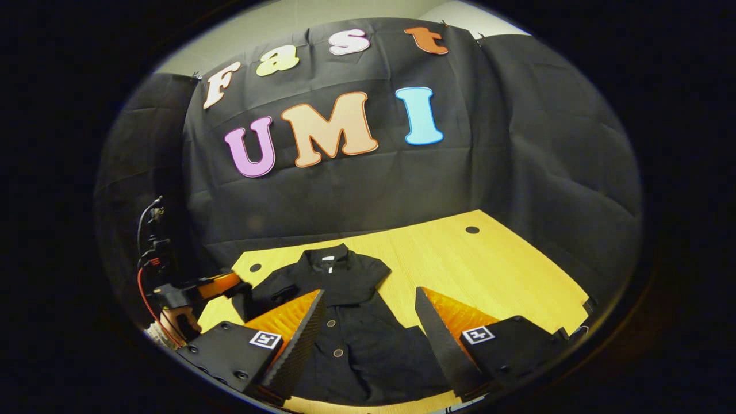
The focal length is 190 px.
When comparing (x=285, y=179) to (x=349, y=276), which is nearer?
(x=349, y=276)

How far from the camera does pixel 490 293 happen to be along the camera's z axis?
0.362m

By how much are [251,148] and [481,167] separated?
3.400 ft

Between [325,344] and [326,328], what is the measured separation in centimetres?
4.7

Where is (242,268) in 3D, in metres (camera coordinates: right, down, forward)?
(-0.451, 0.185, 0.584)

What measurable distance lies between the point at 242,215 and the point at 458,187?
1037mm

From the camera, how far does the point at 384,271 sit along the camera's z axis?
50.3cm

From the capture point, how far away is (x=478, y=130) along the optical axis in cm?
61.9

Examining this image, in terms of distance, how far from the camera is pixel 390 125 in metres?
0.650

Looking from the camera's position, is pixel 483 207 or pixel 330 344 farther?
pixel 483 207

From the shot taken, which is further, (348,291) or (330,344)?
(348,291)

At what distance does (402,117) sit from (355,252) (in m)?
0.618

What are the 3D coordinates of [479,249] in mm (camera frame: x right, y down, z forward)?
(369, 89, 520)

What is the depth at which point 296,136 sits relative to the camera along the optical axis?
66.3 cm

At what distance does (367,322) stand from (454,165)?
735 mm

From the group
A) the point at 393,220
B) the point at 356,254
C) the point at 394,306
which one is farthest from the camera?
the point at 393,220

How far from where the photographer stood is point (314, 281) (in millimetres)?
490

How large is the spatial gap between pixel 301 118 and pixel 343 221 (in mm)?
540

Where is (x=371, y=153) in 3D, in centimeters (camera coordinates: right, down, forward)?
(3.0, -32.5, 70.7)

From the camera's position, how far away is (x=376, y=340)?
304mm

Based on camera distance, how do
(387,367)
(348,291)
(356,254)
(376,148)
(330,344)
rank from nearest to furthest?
(387,367) < (330,344) < (348,291) < (356,254) < (376,148)

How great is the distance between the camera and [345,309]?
39.1cm

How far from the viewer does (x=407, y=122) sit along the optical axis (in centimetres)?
64.2
